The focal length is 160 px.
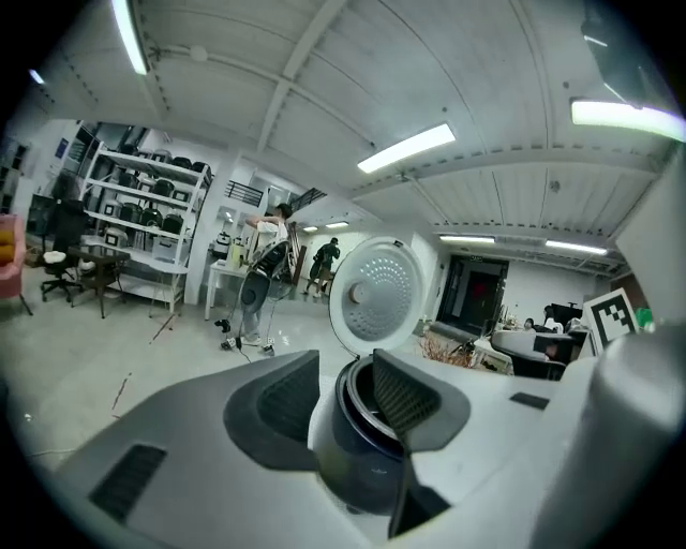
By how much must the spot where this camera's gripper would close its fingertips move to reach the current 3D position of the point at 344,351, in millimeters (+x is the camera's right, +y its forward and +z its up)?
(-47, 2156, -1107)

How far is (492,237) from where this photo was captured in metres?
2.437

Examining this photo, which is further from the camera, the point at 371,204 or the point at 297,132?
the point at 371,204

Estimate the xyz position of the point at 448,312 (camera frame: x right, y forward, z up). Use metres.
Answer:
(3.421, 4.882, -1.336)

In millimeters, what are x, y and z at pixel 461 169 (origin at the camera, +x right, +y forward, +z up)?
(1377, 1518, 1248)

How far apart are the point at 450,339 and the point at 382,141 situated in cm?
508.9

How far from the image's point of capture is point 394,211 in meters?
3.697

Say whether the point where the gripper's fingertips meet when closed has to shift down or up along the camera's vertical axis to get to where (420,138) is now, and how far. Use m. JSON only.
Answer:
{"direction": "up", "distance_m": 1.252}

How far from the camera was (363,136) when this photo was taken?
5.595ft

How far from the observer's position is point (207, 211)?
194.3 cm

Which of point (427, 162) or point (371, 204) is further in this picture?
point (371, 204)

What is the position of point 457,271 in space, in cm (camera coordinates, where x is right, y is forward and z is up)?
(364.5, 478.4, 4.3)

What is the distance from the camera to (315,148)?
2.153 meters

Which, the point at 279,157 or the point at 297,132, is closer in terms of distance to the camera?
the point at 297,132

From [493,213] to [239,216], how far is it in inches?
349.57

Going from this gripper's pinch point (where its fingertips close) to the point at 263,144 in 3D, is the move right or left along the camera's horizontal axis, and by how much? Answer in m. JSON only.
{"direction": "left", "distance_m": 1.299}

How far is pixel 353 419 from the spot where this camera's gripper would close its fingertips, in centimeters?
14.1

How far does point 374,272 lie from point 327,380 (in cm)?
41.6

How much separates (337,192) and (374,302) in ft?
10.868

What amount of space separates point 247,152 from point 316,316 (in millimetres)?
3422

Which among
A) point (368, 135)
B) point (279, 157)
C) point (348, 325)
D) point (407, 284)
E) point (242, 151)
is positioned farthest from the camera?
point (279, 157)

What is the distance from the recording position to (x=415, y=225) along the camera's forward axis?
340.3 cm

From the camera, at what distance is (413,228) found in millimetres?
3418

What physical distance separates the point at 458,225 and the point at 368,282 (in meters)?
4.043

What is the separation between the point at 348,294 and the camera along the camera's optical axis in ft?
1.022

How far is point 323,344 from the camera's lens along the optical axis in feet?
7.598

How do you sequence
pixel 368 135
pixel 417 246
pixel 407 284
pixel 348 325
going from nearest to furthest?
1. pixel 348 325
2. pixel 407 284
3. pixel 368 135
4. pixel 417 246
